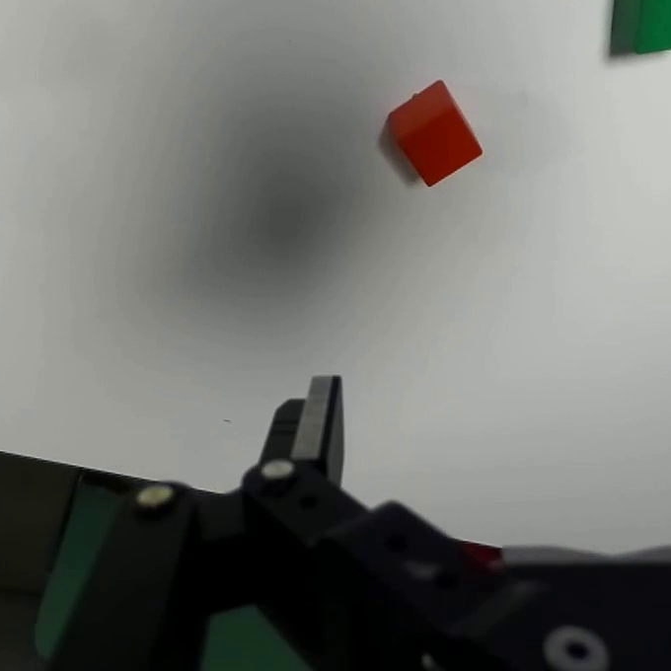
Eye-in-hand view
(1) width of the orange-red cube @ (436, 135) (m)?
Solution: Best guess: 0.050 meters.
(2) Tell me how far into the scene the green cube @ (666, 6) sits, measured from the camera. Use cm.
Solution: Maybe 46.2 centimeters.
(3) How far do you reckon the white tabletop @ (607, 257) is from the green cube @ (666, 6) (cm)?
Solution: It comes to 24.4 centimeters.
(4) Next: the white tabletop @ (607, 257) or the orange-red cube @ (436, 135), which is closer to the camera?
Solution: The orange-red cube, I think.
